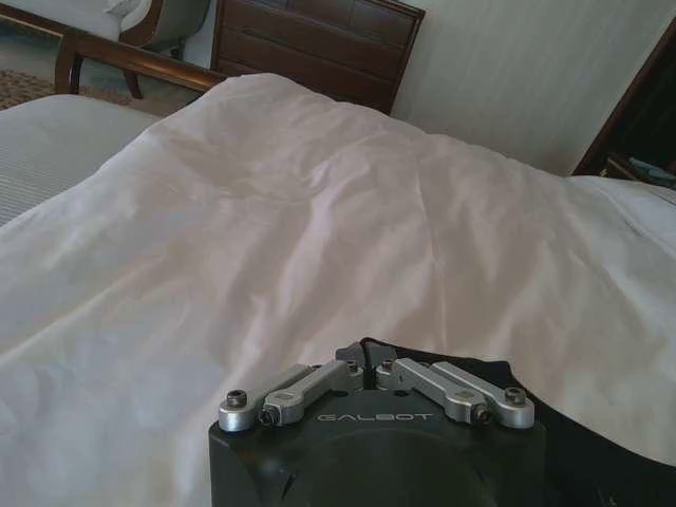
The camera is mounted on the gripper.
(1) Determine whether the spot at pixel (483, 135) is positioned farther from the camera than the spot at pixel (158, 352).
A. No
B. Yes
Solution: B.
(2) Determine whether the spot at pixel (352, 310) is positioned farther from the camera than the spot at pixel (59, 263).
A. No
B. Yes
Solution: B.
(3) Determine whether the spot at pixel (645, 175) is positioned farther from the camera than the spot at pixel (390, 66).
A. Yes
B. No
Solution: B.
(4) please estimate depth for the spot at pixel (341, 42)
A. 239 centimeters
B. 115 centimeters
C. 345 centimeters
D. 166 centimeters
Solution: A.
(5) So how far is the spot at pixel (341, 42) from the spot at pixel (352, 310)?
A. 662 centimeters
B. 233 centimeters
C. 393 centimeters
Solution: B.
